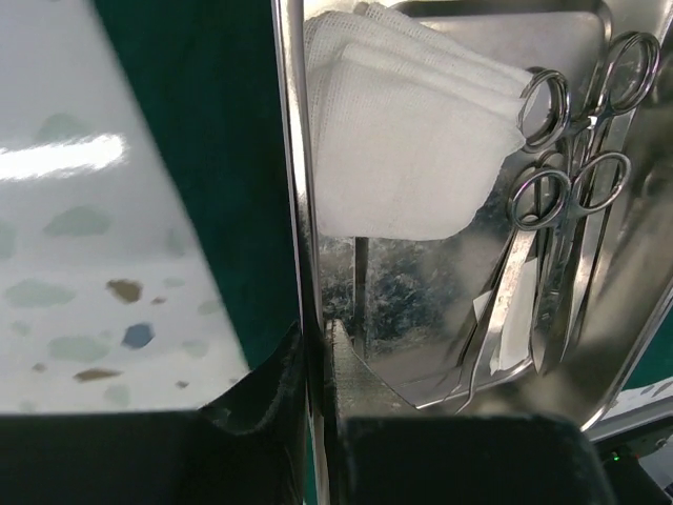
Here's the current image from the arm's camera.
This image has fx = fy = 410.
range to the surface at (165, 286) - 168 mm
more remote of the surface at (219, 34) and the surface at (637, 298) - the surface at (637, 298)
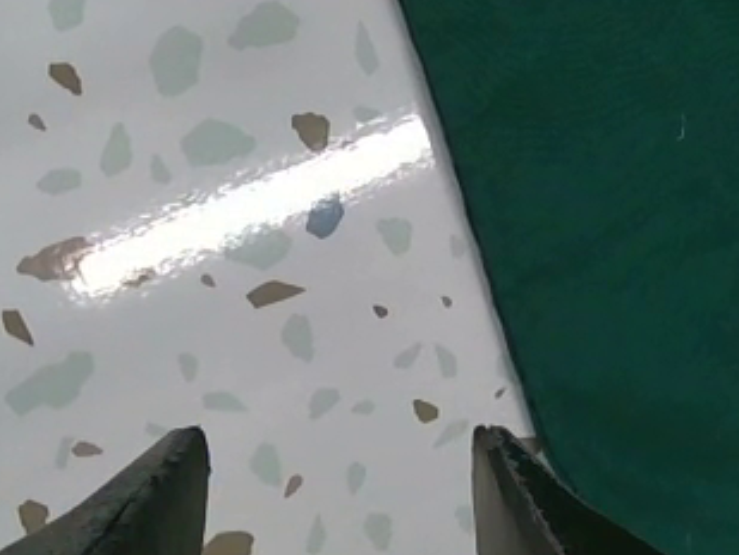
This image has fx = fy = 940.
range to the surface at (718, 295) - 372 mm
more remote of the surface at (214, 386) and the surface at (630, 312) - the surface at (630, 312)
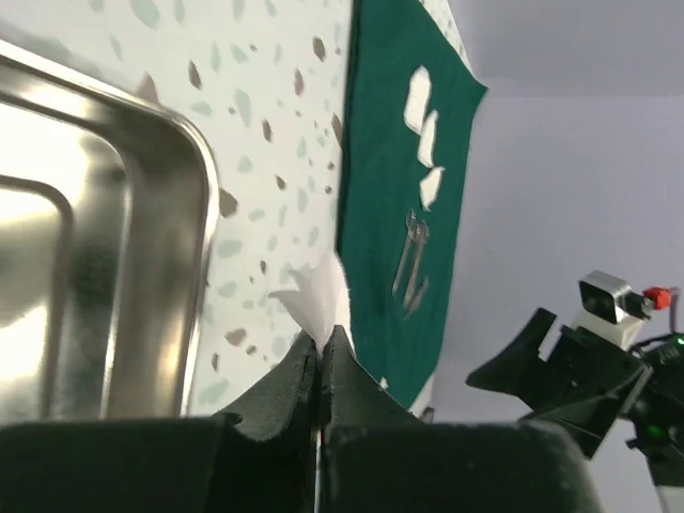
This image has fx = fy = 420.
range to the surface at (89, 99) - 128 mm
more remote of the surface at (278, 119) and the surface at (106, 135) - the surface at (278, 119)
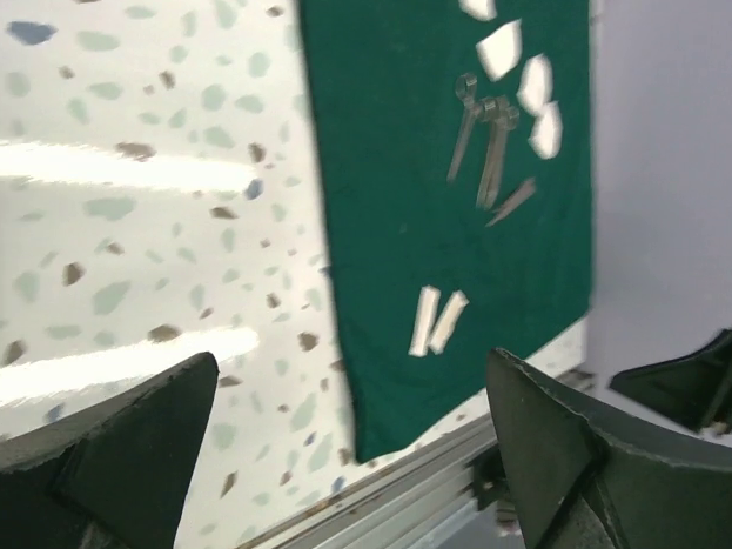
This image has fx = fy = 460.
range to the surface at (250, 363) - 340 mm
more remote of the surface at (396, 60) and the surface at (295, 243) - the surface at (396, 60)
